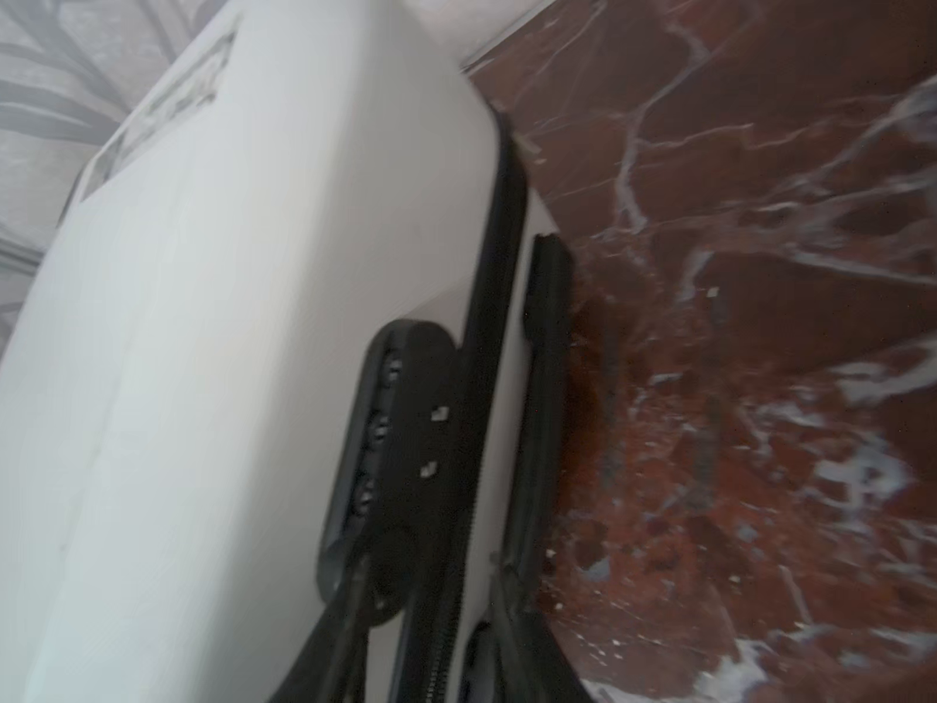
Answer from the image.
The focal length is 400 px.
To avoid the zip near (484, 306), the gripper should sidestep left.
the on-screen vertical direction for getting the zip near (484, 306) to the lock near (399, 455) is down
